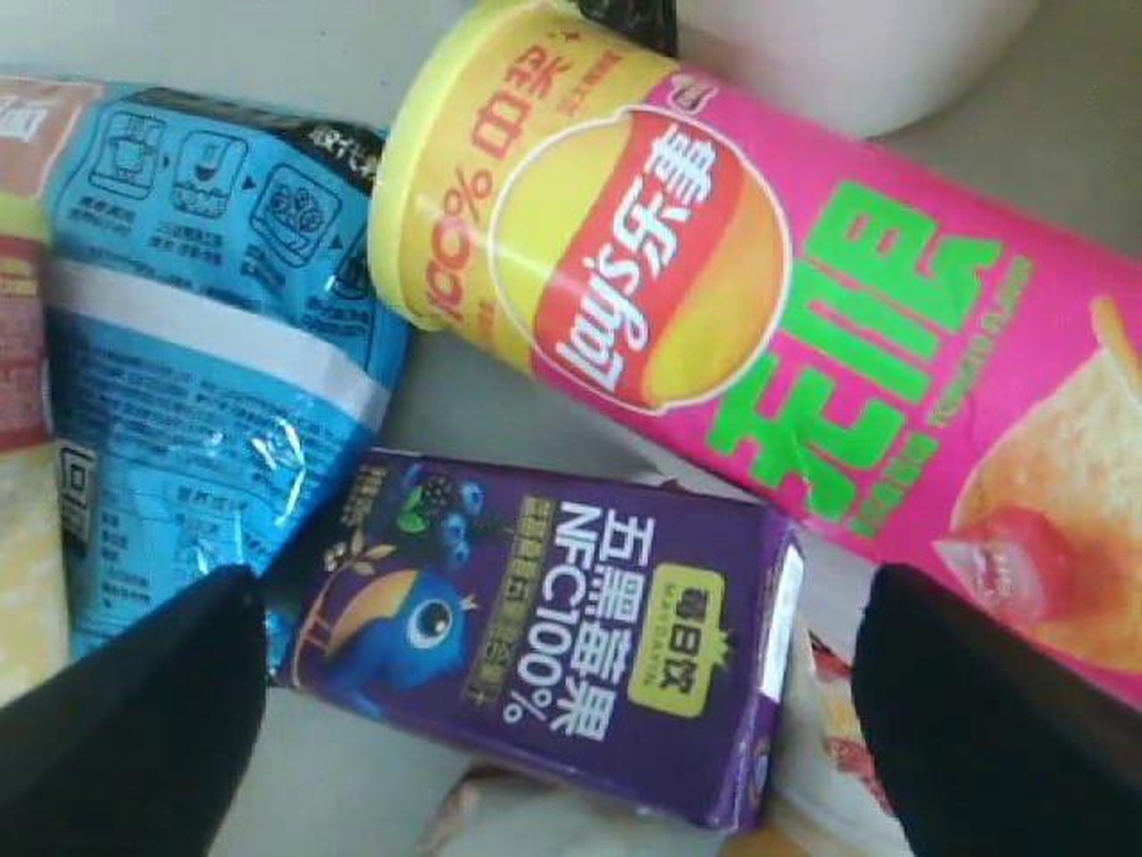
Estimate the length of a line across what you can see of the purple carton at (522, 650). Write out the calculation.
Actual size ~ 4.9 cm
Endpoints: (504, 760), (553, 473)
Size in pixels = sqrt((553 - 504)**2 + (760 - 473)**2) = 291 px
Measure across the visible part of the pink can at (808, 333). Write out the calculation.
Actual size ~ 5.7 cm
Endpoints: (731, 479), (901, 159)
Size in pixels = sqrt((901 - 731)**2 + (479 - 159)**2) = 362 px
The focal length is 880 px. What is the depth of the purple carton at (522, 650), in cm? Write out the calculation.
Depth = focal length * actual size / size in pixels = 880 * 4.9 / 291 = 14.8 cm
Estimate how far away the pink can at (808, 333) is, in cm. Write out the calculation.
Depth = focal length * actual size / size in pixels = 880 * 5.7 / 362 = 13.9 cm
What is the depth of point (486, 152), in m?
0.147
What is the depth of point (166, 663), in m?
0.085
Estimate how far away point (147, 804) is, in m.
0.075
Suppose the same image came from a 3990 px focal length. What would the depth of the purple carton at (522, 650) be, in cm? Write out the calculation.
Depth = focal length * actual size / size in pixels = 3990 * 4.9 / 291 = 67.2 cm
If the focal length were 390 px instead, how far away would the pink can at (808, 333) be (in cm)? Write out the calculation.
Depth = focal length * actual size / size in pixels = 390 * 5.7 / 362 = 6.1 cm
